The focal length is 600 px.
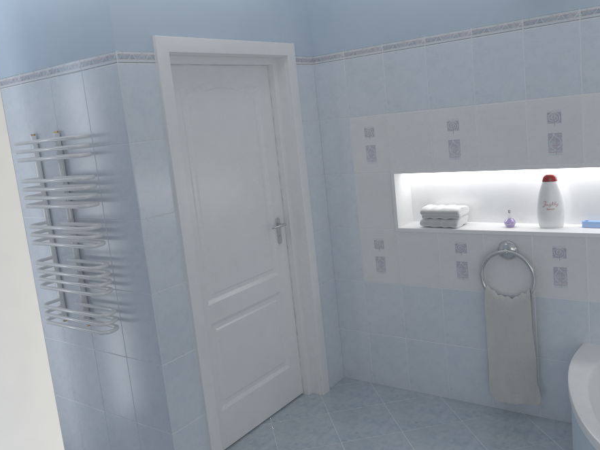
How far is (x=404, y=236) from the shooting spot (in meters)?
3.49

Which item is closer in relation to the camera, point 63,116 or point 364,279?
point 63,116

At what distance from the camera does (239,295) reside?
3285 mm

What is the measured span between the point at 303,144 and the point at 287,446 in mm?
1668

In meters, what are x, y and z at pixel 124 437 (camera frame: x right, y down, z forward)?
(-0.87, 1.06, 3.02)

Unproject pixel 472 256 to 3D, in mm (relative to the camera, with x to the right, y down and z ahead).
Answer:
(932, 170, 3270)

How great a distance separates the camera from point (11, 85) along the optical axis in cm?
298

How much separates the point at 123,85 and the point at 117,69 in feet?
0.23

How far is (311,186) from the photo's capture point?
11.9ft

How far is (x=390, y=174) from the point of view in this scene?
11.3 feet

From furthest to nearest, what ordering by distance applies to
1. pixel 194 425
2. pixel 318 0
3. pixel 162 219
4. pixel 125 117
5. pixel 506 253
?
1. pixel 318 0
2. pixel 506 253
3. pixel 194 425
4. pixel 162 219
5. pixel 125 117

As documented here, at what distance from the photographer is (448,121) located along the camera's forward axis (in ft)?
10.5

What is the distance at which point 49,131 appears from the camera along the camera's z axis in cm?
287

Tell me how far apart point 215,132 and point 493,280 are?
1.67 meters

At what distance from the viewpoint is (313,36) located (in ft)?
11.7

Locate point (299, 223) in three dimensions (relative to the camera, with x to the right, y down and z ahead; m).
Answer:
(0.00, -0.01, 3.57)

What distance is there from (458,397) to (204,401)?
4.90 feet

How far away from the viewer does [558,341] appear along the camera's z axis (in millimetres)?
3093

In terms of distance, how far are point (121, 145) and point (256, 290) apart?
1.21 meters

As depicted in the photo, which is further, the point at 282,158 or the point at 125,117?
the point at 282,158

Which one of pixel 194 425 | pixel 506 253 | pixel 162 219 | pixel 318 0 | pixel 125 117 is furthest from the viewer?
pixel 318 0

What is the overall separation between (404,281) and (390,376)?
0.64 meters

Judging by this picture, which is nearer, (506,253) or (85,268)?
(85,268)
